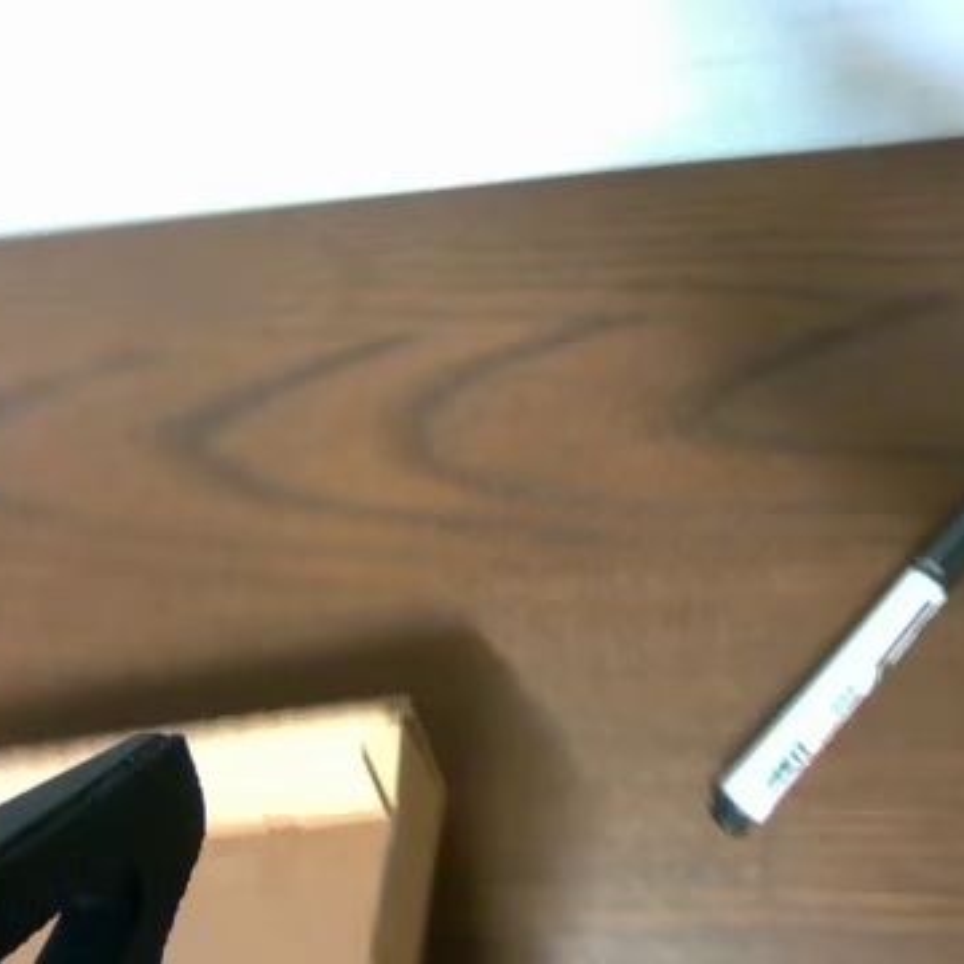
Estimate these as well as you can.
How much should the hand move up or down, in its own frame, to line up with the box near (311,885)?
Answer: 0.148 metres down.
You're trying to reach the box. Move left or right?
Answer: Left.
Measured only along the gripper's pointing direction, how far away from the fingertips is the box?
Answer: 0.113 metres.
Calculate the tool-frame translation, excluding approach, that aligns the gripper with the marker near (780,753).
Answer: 0.055 metres right; 0.115 metres down.
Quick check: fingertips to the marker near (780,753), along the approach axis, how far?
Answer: 0.135 metres.
